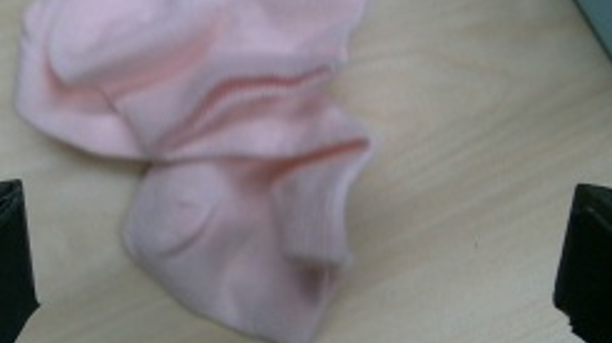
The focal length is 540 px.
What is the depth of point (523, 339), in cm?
17.1
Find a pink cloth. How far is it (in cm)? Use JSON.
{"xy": [190, 28], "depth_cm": 18.9}
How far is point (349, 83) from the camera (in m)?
0.188
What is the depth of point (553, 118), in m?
0.188
